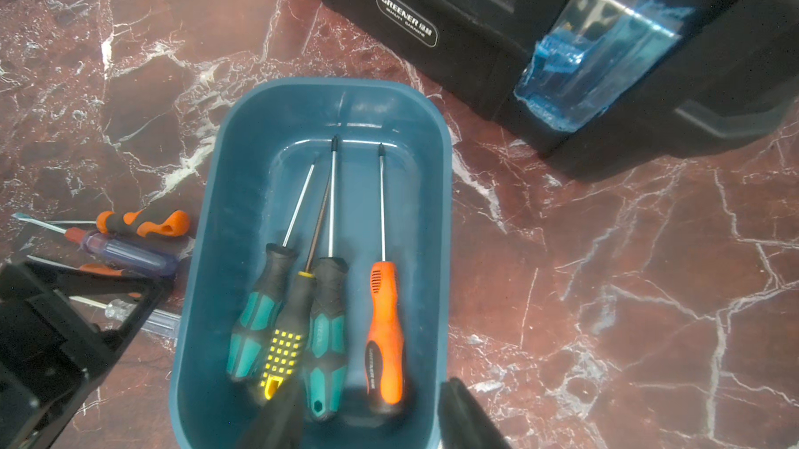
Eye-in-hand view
### Is the storage box located at (210, 283) located at the right of the gripper, in this picture? (Y/N)
N

### Suppose you drive the end effector forward by 0.16 m. Would you still come up short of the storage box located at (210, 283)? (Y/N)
N

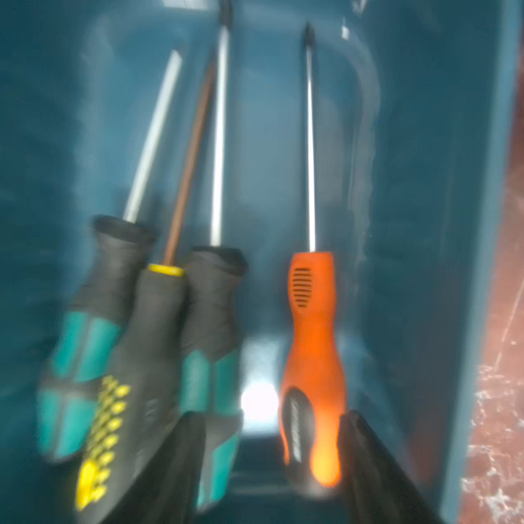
### Is the orange screwdriver located at (312, 326) located at the right of the gripper, in this picture? (Y/N)
Y

